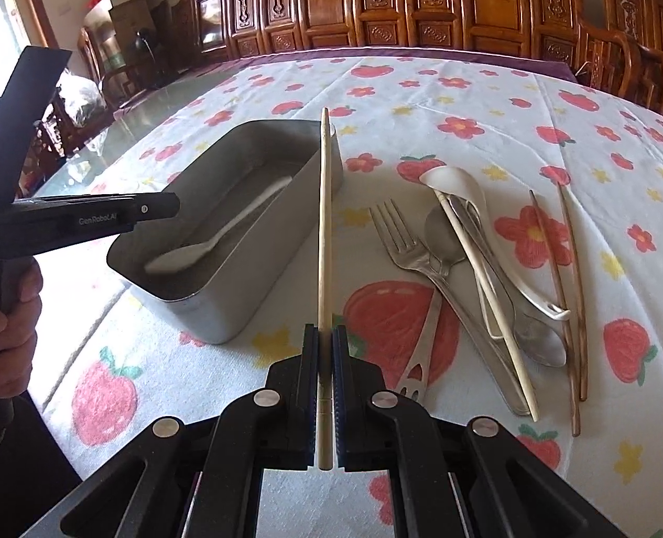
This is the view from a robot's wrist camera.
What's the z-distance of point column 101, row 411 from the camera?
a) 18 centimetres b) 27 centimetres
a
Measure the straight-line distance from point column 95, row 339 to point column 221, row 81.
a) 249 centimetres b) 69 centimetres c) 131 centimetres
b
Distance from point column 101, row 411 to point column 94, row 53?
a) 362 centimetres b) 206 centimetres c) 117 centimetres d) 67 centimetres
b
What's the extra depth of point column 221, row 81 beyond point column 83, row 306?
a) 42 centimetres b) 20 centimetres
a
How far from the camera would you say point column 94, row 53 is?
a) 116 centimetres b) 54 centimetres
a
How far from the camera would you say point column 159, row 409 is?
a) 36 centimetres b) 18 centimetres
b
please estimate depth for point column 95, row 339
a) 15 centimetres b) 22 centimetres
b
